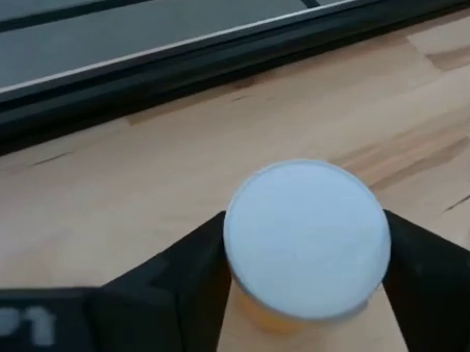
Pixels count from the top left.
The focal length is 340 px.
**For a two-finger grasp, how wide is the white cap? Tell me briefly.**
It's about 0.043 m across.

